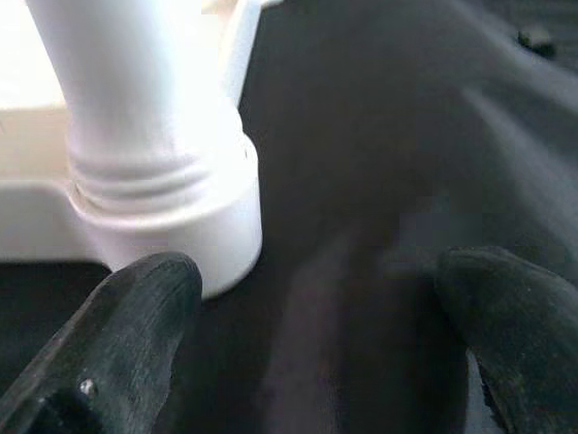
(1) Compute the depth of point (175, 305) in camera coordinates. Round it. Write numbers in words.
Solution: three inches
(2) Which object, point (30, 258) or point (353, 403), has more distance to the camera?
Solution: point (30, 258)
(3) need distance point (175, 305) to point (353, 403)
Round it. Write numbers in words.
Solution: two inches
(4) At what distance from the camera does point (402, 174) appear? Round it. Write numbers in words.
Solution: six inches
(5) Is point (546, 155) out past 2.3 inches from the camera?
Solution: yes
